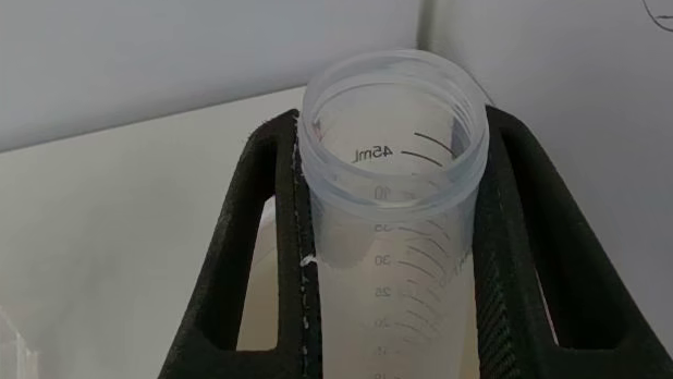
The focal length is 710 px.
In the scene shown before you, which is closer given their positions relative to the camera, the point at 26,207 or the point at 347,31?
the point at 26,207

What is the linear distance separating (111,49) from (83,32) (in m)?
0.014

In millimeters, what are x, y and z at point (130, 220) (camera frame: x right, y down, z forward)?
(-79, 12, 271)

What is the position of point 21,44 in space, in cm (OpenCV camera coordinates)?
(-11.9, -5.5, 26.4)

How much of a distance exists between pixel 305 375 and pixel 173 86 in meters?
0.238

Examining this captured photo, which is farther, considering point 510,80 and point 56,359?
point 510,80

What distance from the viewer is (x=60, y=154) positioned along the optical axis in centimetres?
29.2

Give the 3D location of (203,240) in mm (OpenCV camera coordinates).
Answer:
(-50, 19, 265)

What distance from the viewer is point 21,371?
0.747 ft

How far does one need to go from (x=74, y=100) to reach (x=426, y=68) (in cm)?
20.8

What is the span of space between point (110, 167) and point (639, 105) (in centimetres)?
19.9

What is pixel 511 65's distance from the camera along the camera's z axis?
0.917 ft

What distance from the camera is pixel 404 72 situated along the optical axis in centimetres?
12.8

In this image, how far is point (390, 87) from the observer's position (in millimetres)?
129

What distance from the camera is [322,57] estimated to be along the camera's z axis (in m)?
0.320

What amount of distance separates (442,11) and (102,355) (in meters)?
0.204

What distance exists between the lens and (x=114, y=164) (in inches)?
11.37

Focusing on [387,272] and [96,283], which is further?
[96,283]

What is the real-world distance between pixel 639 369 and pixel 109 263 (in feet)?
0.698

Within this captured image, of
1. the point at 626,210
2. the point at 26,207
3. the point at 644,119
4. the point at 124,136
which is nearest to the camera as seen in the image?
the point at 644,119

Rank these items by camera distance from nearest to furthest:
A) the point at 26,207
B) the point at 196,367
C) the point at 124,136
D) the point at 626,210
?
1. the point at 196,367
2. the point at 626,210
3. the point at 26,207
4. the point at 124,136

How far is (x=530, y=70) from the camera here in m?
0.265

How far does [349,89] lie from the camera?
12.9 cm
